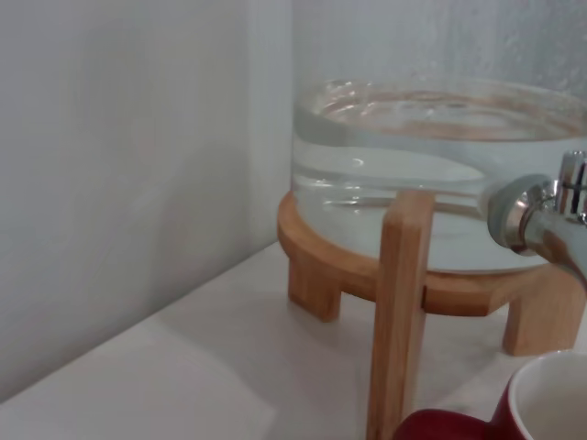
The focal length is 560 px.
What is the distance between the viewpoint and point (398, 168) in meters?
0.23

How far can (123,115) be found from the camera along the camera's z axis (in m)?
0.33

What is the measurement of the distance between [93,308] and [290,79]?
0.23m

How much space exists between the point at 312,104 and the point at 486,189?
8.6cm

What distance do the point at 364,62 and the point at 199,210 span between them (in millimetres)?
154

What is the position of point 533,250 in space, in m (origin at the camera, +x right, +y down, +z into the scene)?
(0.092, 0.011, 0.212)

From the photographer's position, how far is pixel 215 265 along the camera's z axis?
0.43 meters

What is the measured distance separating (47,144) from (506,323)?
283 millimetres

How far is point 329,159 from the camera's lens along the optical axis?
0.812ft

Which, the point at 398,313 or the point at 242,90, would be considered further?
the point at 242,90

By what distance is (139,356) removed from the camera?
0.33 meters

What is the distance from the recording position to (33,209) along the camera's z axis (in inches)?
11.74

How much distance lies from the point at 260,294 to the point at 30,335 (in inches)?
5.87

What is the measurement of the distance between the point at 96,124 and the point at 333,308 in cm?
18.5

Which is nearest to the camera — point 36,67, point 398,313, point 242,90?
point 398,313

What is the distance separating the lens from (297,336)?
0.36 meters

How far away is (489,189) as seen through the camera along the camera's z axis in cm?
22.2

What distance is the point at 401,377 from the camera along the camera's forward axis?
21.7cm

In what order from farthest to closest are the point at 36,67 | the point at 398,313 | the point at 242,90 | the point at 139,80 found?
the point at 242,90 > the point at 139,80 > the point at 36,67 > the point at 398,313

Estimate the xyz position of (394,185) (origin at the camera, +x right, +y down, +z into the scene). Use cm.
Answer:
(4.4, -1.5, 22.9)

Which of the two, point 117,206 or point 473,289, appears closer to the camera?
point 473,289

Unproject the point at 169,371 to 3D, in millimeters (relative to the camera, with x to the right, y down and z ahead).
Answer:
(-68, 86, 324)

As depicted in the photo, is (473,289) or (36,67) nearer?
(473,289)
